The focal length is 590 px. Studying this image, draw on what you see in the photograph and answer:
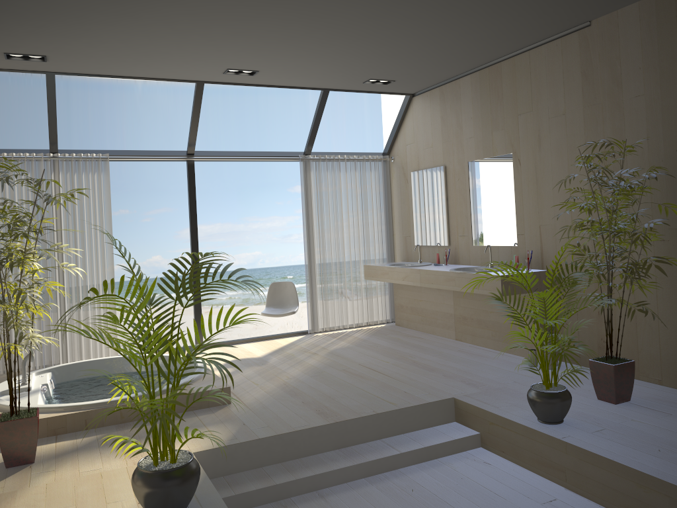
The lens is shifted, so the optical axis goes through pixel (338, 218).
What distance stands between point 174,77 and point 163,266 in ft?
37.2

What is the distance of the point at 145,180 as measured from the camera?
52.6 feet

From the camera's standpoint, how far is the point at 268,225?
17.0 m

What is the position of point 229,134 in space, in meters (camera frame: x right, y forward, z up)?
(-3.12, 16.81, 2.42)

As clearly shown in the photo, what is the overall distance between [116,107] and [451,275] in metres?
13.0

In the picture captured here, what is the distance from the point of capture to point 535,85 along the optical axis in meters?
5.14

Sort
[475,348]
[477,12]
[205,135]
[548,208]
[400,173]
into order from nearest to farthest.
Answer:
[477,12]
[548,208]
[475,348]
[400,173]
[205,135]

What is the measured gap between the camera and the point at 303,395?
4.39 meters

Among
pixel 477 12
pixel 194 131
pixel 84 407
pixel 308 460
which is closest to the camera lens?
pixel 308 460

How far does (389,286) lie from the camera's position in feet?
24.0

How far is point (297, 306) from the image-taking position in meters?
6.35

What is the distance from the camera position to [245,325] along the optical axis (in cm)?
1678

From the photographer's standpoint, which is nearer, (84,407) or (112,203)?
(84,407)

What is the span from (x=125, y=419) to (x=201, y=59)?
9.70 ft

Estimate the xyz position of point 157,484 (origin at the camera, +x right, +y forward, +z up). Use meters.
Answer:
(-0.78, 2.50, -1.14)

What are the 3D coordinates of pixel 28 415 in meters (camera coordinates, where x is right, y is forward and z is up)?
(-1.77, 3.34, -1.12)

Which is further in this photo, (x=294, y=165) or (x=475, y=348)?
(x=294, y=165)

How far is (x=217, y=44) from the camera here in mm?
4689

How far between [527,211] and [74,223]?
14.2 feet

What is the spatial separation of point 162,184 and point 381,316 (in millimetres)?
10713

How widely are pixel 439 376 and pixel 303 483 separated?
1.74 metres

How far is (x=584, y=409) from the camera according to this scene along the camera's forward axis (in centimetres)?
374

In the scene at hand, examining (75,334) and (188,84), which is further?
(188,84)
